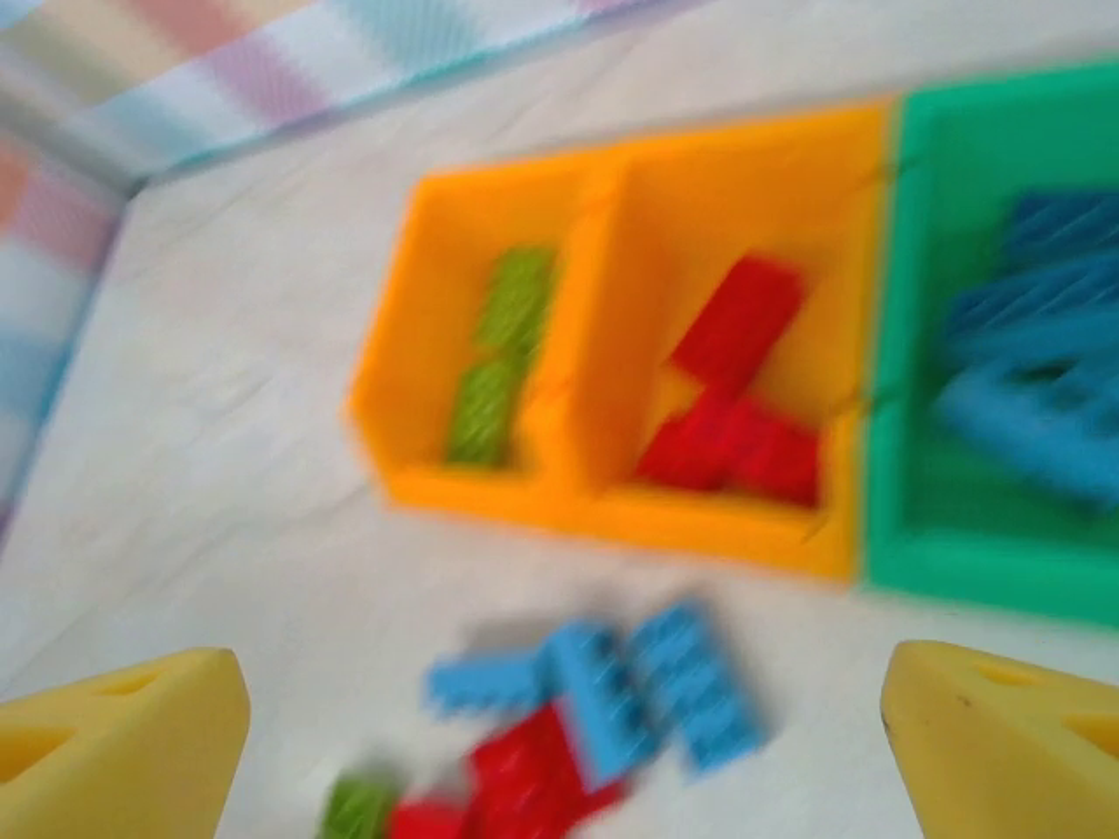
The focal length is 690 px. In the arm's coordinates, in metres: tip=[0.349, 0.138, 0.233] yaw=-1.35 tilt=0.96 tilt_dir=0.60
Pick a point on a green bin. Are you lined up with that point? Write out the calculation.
Green bin: pixel (997, 577)
Where the gripper would land if lowered vertically: (820, 701)
Gap right in the picture: about 0.068 m
Gap up in the picture: about 0.036 m
Picture right, in the arm's axes = (cos(yaw), sin(yaw)) = (cos(-1.35), sin(-1.35)) = (0.219, -0.976)
Picture up, in the arm's axes = (-sin(yaw), cos(yaw)) = (0.976, 0.219)
Move = gap right * picture right + gap up * picture up = 0.068 * (0.219, -0.976) + 0.036 * (0.976, 0.219) = (0.050, -0.058) m
Target = tip + move = (0.349, 0.138) + (0.050, -0.058) = (0.399, 0.080) m
Distance to move = sqrt(0.050^2 + (-0.058)^2) = 0.077 m
Lined up (within 0.02 m)? 0.077 >= 0.02, so no
